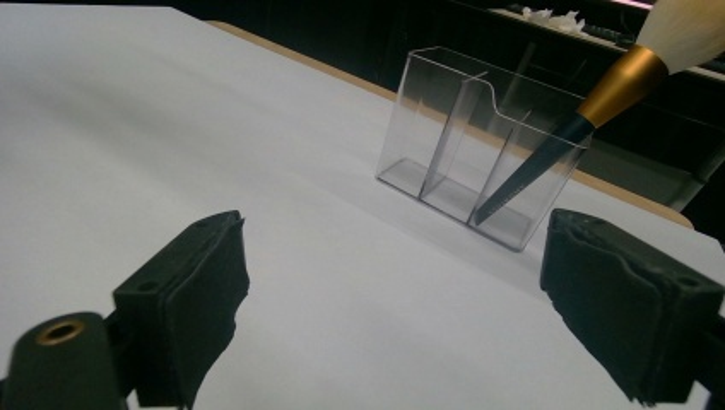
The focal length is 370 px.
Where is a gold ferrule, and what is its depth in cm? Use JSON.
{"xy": [638, 72], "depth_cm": 21.4}
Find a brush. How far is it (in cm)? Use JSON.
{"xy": [681, 38], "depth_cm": 19.9}
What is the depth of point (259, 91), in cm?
40.6
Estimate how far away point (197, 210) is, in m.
0.228
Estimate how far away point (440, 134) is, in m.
0.260
